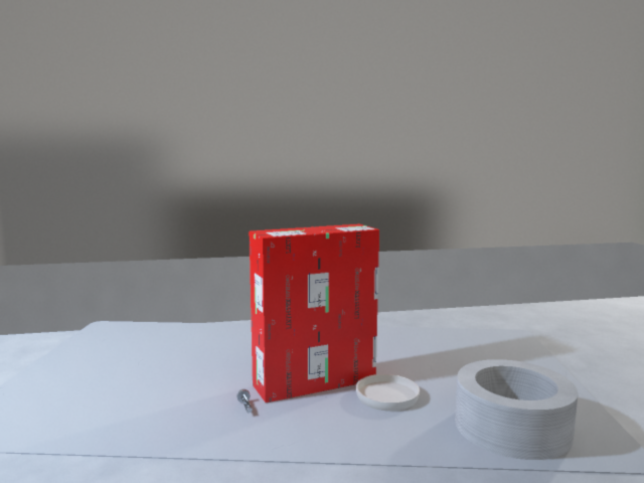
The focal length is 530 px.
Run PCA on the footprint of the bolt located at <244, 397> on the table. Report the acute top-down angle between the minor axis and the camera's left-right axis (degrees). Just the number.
19
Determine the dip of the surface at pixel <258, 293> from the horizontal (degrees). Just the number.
90
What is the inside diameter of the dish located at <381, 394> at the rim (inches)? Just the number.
2.6
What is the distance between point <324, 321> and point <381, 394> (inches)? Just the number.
4.1
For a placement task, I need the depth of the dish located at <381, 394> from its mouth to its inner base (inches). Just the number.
0.3
